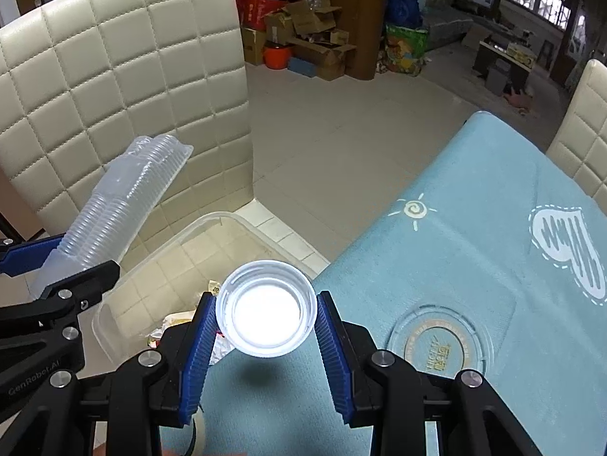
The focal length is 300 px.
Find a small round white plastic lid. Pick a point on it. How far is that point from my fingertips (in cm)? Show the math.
Where the fingertips would meet: at (267, 313), depth ≈ 12.9 cm
Small round white plastic lid: at (266, 304), depth ≈ 12.3 cm
Ahead = object depth - fingertip depth = 12.3 - 12.9 = -0.6 cm
Right of the fingertips ≈ 0.0 cm
Down from the fingertips ≈ -0.6 cm
Distance = √(ahead² + right² + down²) = √((-0.6)² + 0.0² + (-0.6)²) = 0.8 cm
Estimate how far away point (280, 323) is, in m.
0.117
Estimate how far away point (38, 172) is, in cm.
31.5
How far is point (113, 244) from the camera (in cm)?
17.1
